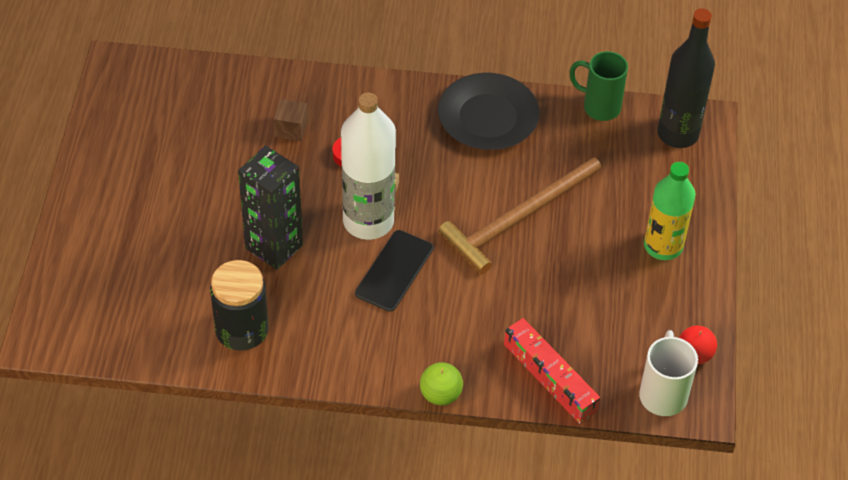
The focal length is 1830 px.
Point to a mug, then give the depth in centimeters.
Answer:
(668, 375), 297.0 centimeters

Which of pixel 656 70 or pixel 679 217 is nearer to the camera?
pixel 679 217

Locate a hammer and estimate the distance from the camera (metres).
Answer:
(512, 217), 3.132 metres

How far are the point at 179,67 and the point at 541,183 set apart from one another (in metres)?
0.70

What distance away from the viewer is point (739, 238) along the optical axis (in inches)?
165.38

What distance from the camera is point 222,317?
2.92 meters

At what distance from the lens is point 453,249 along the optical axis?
3.12 meters

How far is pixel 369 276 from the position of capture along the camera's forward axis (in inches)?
120.89

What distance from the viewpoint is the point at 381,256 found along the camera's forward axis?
3096 millimetres

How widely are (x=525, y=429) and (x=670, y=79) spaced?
0.67m

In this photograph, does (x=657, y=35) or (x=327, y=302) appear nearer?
(x=327, y=302)

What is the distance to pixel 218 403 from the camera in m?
3.91

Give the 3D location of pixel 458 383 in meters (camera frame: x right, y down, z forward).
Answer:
(0.054, 0.227, 2.899)

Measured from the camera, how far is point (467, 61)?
4.51 m

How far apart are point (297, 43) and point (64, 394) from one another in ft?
3.67

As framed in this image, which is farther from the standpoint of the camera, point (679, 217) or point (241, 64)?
point (241, 64)

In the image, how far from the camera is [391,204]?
121.56 inches

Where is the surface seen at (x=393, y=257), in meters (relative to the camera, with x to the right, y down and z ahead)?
(-0.051, 0.030, 3.095)

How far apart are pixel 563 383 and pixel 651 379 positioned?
140 millimetres
